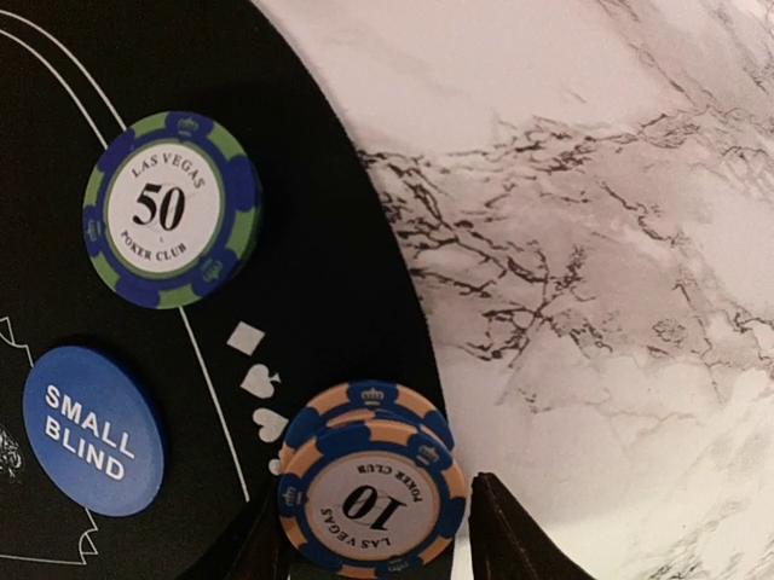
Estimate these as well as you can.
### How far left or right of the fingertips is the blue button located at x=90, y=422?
75 millimetres left to line up with the blue button located at x=90, y=422.

